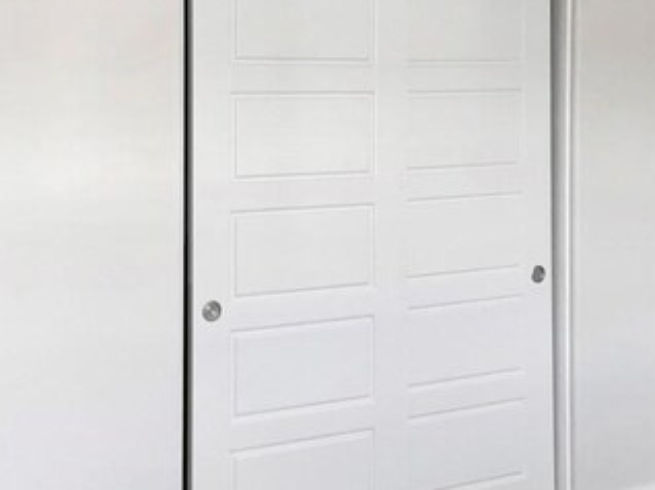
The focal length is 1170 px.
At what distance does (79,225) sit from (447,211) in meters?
1.31

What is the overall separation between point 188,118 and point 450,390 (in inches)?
51.4

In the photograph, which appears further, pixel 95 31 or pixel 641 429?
pixel 641 429

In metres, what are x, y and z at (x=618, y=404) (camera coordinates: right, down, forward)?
(1.03, 0.56, 4.17)

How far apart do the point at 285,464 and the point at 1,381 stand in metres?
0.95

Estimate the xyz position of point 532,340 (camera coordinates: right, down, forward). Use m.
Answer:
(0.70, 0.33, 4.06)

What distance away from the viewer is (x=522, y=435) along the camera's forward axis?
4.06m

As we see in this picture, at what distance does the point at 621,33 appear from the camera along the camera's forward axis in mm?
4073

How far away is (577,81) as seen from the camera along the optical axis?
3981 mm

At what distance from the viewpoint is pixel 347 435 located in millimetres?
3619

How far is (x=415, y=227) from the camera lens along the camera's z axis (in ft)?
12.4

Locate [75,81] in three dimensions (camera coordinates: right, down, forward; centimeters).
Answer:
(-66, -42, 302)

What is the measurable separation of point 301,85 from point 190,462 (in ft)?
3.75

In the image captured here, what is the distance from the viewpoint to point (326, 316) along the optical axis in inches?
140

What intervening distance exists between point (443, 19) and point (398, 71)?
29cm

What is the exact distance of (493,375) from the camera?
157 inches

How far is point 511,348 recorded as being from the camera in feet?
13.2

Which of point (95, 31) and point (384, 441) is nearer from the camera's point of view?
point (95, 31)

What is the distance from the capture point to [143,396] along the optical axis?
10.5 ft

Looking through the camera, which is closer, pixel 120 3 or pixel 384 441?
pixel 120 3

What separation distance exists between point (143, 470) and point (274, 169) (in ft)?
3.08
